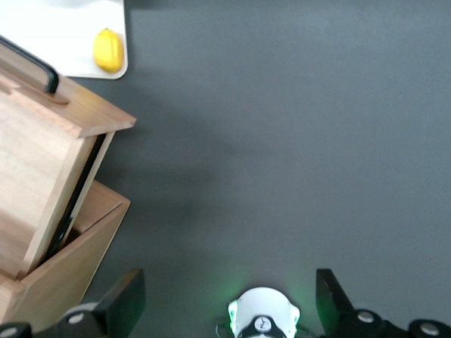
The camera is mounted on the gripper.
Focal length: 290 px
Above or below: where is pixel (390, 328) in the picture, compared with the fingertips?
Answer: Below.
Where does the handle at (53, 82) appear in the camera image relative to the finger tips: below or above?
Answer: Above.
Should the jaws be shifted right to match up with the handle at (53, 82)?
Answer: No.
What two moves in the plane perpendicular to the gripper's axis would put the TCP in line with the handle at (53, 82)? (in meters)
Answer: 0.232 meters left / 0.140 meters up.
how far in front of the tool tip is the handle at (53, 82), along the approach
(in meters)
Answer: 0.224 meters.
